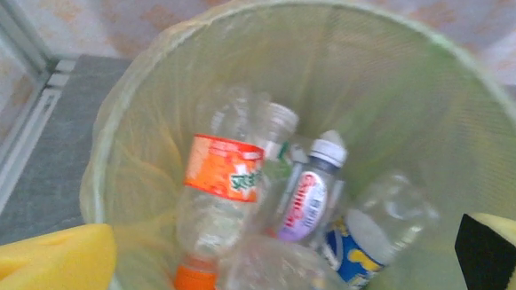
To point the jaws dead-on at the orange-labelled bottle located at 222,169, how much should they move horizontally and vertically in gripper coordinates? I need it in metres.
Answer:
0.044 metres to the left, 0.078 metres down
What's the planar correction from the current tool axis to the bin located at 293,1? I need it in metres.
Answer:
0.006 metres to the right, 0.026 metres up
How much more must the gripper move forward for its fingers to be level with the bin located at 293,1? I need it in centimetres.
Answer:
20.4 centimetres
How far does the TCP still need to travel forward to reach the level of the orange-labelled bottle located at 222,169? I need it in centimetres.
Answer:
13.3 centimetres
